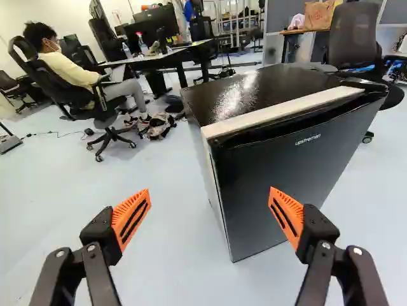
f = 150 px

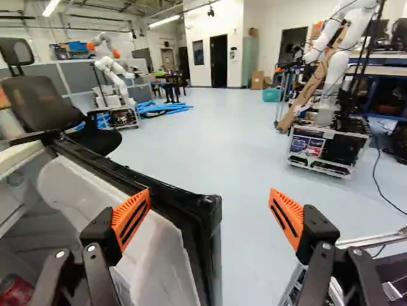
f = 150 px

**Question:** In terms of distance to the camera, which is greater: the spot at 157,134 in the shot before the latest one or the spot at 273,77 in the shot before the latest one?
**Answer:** the spot at 157,134 in the shot before the latest one

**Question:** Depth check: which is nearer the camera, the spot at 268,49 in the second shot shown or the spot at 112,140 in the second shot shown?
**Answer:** the spot at 112,140 in the second shot shown

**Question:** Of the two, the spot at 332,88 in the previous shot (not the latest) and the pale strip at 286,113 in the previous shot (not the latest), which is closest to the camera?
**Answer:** the pale strip at 286,113 in the previous shot (not the latest)

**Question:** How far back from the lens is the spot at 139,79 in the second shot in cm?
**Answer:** about 367.3 cm

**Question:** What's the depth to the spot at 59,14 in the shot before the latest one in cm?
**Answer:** about 419.4 cm

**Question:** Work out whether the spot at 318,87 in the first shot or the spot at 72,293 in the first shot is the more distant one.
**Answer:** the spot at 318,87 in the first shot

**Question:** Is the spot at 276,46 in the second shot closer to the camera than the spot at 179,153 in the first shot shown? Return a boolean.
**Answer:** false

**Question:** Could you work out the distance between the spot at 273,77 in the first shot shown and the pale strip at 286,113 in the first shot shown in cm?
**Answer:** about 26.0 cm

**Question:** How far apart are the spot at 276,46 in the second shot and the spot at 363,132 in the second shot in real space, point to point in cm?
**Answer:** about 712.4 cm

